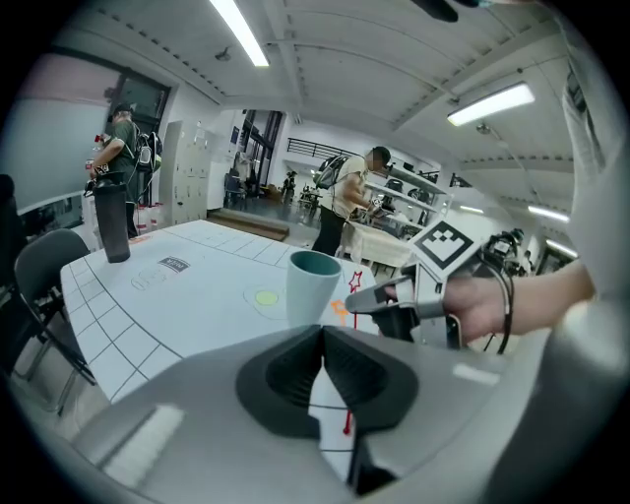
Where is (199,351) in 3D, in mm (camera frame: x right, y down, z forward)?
(-160, 137, 147)

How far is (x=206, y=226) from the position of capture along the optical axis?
0.546 metres

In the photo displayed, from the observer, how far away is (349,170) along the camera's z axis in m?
1.260

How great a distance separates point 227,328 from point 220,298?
73mm

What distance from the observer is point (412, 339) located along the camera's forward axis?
0.472 feet

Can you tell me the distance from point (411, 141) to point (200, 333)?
4043 millimetres

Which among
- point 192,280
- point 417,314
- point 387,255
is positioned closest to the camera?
point 417,314

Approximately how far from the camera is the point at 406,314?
0.161 metres

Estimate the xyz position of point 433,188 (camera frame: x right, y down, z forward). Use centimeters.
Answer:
(219.2, -118.6, 224.6)

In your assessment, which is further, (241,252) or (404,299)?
(241,252)

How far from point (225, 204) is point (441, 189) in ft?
15.489

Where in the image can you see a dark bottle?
(116,221)

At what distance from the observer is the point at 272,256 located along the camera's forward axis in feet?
1.499

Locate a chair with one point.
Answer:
(38, 286)

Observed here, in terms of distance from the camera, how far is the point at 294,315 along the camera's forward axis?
0.220 metres

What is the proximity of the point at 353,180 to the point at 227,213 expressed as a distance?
2.910 m

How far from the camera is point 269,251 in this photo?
48.3cm

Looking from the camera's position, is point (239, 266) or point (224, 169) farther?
point (224, 169)

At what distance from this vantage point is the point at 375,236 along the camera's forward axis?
140.6cm
